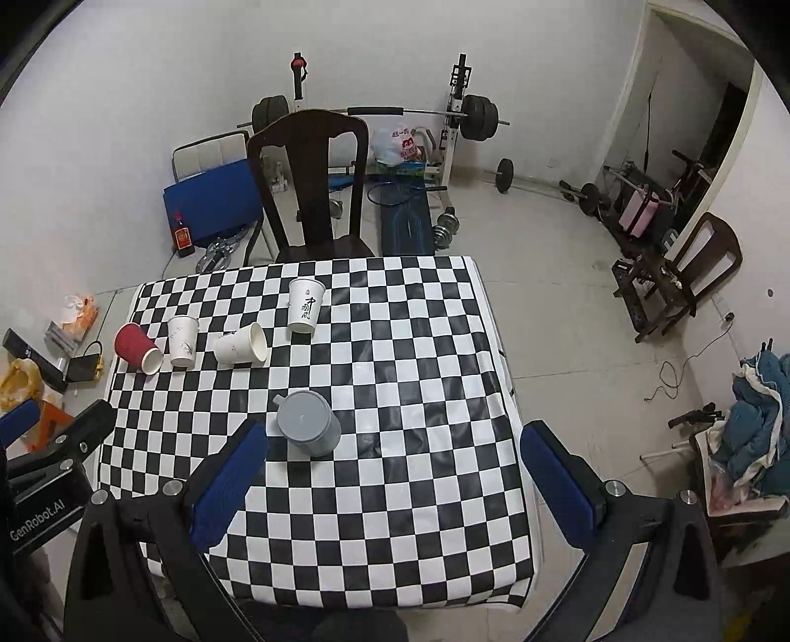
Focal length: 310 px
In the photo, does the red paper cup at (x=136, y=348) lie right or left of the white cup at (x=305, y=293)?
left

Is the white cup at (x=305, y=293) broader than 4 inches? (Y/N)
N

